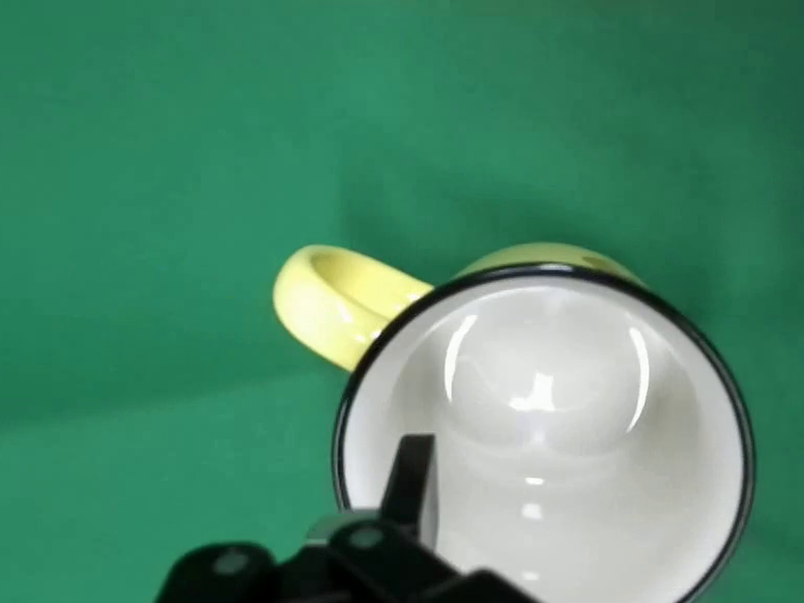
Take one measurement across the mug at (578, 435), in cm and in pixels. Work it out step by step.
Real size ≈ 12.5 cm
Edge pixels: (273, 288), (747, 517)
Size in pixels = √((747 − 273)² + (517 − 288)²) = 526 px
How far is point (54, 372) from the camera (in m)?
0.269
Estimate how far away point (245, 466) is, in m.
0.275
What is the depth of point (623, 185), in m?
0.236
